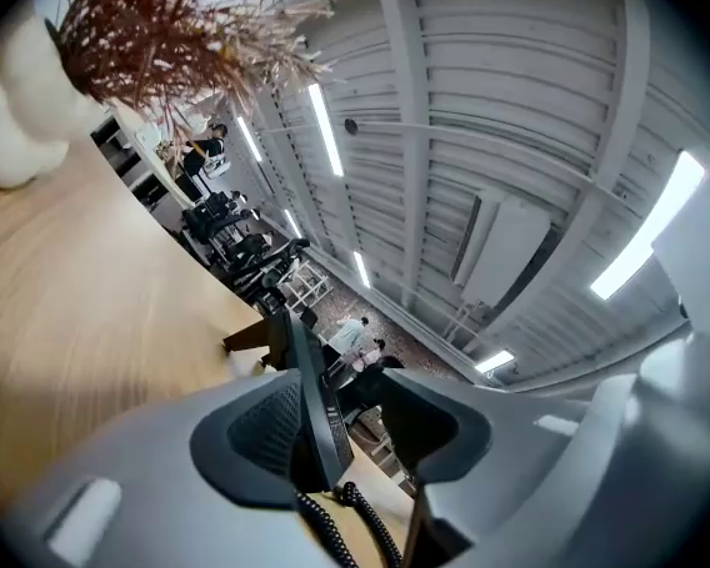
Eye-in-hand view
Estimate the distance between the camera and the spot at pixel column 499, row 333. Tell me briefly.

Somewhere near 288 centimeters.

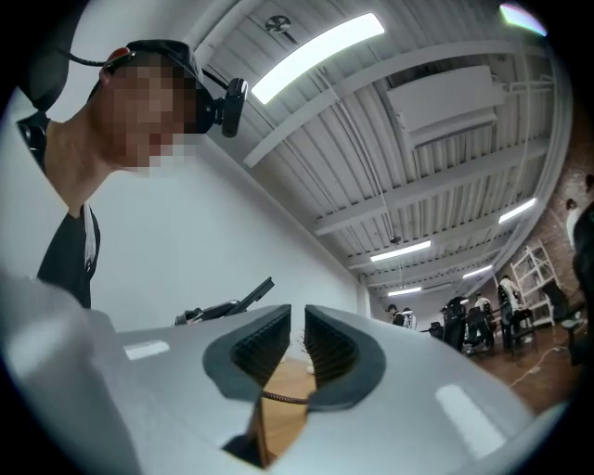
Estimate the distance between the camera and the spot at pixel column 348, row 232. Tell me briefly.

Somewhere near 299 centimeters.

